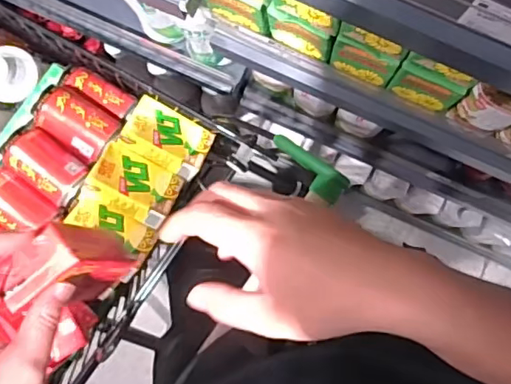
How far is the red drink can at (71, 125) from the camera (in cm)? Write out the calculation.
Endpoints: (42, 99), (105, 145)
True span ≈ 11.1 cm
Apparent span = sqrt((105 - 42)^2 + (145 - 99)^2) = 78 px
Focal length ≈ 530 px
Distance from the camera = focal length * true span / apparent span = 530 * 11.1 / 78 = 75.4 cm
